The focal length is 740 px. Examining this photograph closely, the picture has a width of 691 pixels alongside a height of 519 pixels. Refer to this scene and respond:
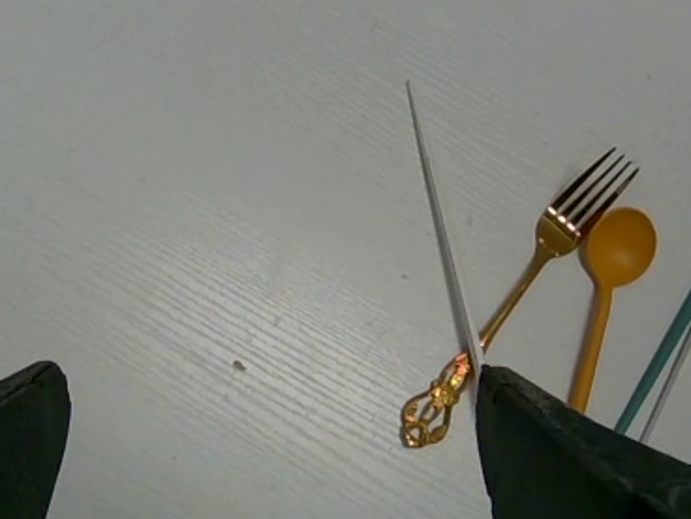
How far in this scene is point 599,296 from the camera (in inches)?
16.79

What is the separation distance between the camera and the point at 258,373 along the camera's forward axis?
1.199 feet

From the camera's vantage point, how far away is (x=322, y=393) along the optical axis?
372 millimetres

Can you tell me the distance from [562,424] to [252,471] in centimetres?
26.8

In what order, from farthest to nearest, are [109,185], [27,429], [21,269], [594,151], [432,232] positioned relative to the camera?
1. [594,151]
2. [432,232]
3. [109,185]
4. [21,269]
5. [27,429]

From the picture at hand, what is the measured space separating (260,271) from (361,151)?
0.090 m

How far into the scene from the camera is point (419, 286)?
401mm

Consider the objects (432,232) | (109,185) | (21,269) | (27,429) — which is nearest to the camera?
(27,429)

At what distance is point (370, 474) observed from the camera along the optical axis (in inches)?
14.48

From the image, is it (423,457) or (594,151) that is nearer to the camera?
(423,457)

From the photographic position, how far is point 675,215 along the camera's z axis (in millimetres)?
459

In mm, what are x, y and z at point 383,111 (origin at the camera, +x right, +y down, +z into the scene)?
(21, -82, 422)

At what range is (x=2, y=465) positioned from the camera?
0.368 feet

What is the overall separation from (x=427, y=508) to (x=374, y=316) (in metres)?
0.101

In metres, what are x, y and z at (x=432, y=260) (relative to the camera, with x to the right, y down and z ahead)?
(0.047, 0.001, 0.407)

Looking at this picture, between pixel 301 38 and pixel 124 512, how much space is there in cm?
26.8

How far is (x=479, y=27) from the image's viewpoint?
454 millimetres

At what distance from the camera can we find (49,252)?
0.352 m

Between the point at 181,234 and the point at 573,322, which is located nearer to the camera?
the point at 181,234

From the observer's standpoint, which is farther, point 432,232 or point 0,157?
point 432,232

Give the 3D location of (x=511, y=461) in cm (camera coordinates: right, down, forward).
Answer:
(2.8, 3.4, 12.4)

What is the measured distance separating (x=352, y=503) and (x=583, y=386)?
14.4 cm

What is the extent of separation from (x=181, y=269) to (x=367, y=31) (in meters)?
0.178
